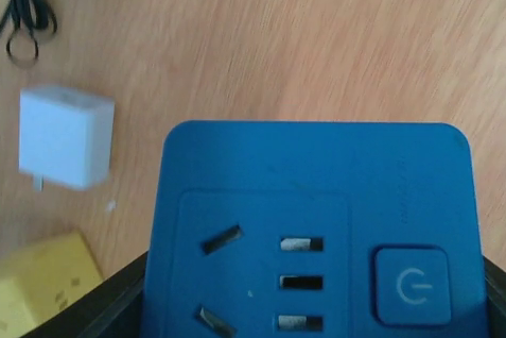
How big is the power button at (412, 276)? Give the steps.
Physical span ≈ 1.2 cm
Endpoints: (412, 248), (414, 324)
Span in pixels = sqrt((414 - 412)^2 + (324 - 248)^2) = 76 px
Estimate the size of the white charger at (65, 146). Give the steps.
Physical span ≈ 6.1 cm
Endpoints: (64, 185), (67, 88)
Span in pixels = sqrt((67 - 64)^2 + (185 - 88)^2) = 97 px
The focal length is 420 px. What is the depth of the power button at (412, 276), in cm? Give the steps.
Distance = focal length * physical span / span in pixels = 420 * 1.2 / 76 = 6.6 cm
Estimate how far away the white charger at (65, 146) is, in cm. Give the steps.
Distance = focal length * physical span / span in pixels = 420 * 6.1 / 97 = 26.4 cm
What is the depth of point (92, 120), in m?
0.243
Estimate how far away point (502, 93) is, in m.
0.218
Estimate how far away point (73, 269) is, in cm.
27.8
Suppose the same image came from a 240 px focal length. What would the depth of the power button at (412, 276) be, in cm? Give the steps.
Distance = focal length * physical span / span in pixels = 240 * 1.2 / 76 = 3.8 cm
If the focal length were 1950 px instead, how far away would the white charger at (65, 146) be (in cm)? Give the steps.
Distance = focal length * physical span / span in pixels = 1950 * 6.1 / 97 = 122.6 cm
